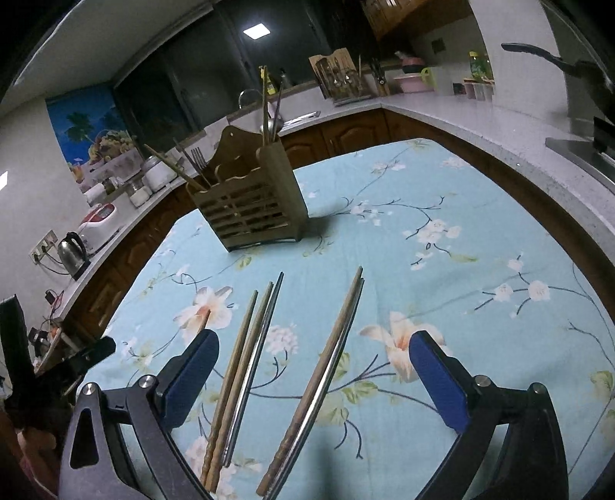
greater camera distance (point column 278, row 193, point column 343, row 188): point column 343, row 188
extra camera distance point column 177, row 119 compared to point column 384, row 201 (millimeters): 1321
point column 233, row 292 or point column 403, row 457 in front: point column 403, row 457
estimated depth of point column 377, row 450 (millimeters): 116
